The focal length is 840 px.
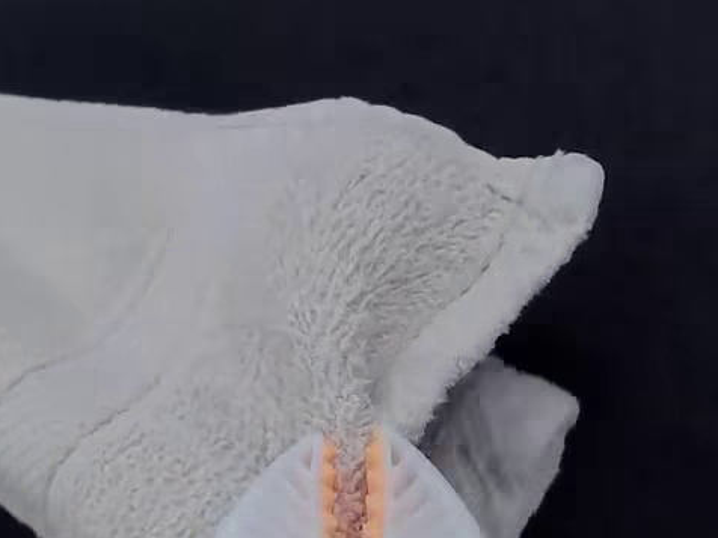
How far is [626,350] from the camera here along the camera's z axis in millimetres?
180

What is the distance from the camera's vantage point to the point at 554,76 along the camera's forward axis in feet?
0.69

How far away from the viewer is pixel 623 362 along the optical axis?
18.0 cm

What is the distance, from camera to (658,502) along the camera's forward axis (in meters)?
0.17
